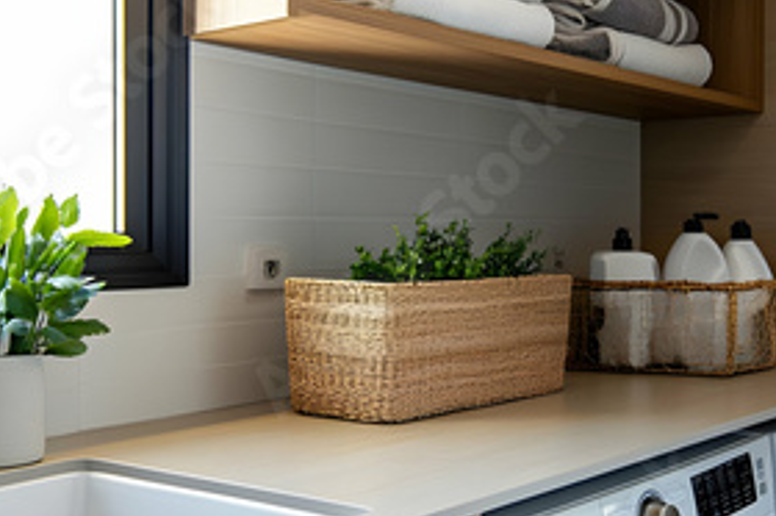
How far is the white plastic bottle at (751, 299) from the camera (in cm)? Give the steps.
Opposite edges: (742, 218), (757, 364)
Physical size ≈ 30.1 cm
Size in pixels = √((757 - 742)² + (364 - 218)²) = 147 px
Focal length ≈ 1080 px
Distance from the camera = focal length · physical size / size in pixels = 1080 · 30.1 / 147 = 221.1 cm
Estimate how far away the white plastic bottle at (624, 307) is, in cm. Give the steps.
Opposite edges: (624, 227), (624, 367)
Physical size ≈ 28.9 cm
Size in pixels = 367 - 227 = 140 px
Distance from the camera = focal length · physical size / size in pixels = 1080 · 28.9 / 140 = 222.9 cm
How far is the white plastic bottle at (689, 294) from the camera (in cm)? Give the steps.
Opposite edges: (694, 213), (690, 370)
Physical size ≈ 31.7 cm
Size in pixels = √((694 - 690)² + (370 - 213)²) = 157 px
Distance from the camera = focal length · physical size / size in pixels = 1080 · 31.7 / 157 = 218.1 cm
